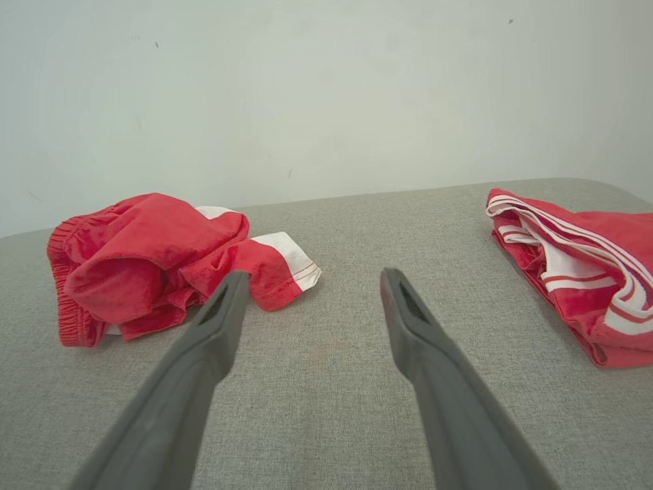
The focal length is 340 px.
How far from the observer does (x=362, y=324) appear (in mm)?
241

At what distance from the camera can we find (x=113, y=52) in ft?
1.902

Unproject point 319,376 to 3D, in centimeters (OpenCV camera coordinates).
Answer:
(-0.5, 8.5, 21.1)

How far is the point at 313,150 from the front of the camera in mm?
630

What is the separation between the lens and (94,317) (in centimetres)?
23.5

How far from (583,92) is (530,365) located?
1.831ft

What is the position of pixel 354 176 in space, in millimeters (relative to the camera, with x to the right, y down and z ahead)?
(52, -130, 645)

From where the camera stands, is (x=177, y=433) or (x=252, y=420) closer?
(x=177, y=433)

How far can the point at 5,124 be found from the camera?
2.123 feet

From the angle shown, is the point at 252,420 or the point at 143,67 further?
the point at 143,67

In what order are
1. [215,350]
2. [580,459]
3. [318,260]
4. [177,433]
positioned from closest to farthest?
[177,433] < [215,350] < [580,459] < [318,260]

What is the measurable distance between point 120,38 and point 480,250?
65.7 centimetres

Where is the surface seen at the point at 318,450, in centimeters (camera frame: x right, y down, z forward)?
(-0.4, 11.2, 17.3)

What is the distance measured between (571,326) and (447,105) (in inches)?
18.69

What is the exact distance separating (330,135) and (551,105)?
0.372 m

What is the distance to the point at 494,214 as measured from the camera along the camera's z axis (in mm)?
288

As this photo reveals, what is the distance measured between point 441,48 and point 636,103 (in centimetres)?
33.9

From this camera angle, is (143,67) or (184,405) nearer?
(184,405)

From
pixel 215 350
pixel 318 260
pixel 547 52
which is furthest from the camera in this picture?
pixel 547 52

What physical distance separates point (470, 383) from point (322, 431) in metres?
0.142

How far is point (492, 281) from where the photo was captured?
0.263 meters

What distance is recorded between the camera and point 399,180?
64.1 cm

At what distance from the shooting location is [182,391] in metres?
0.066
